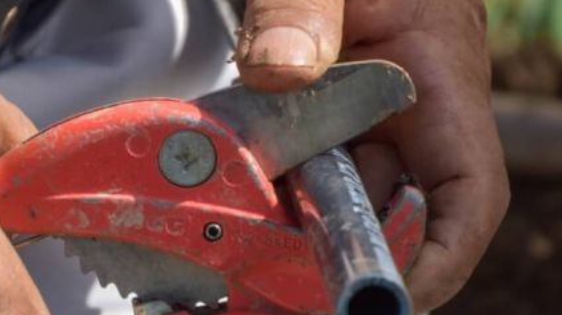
Tell me the distance from the camera to the metal cutting blade. (Unit: metres) Answer: 0.578m
What's the range from the camera to the red pipe cutter? (Unit: metres) Answer: 0.572m
What's the distance from my viewpoint to the surface at (161,231)? (Unit: metres) Answer: 0.570m
How far does the surface at (261,274) lie from the point of view of this shot? (Unit: metres) Answer: 0.574m
Tell me the distance from the camera to the surface at (408,145). (Unit: metres) Answer: 0.632m
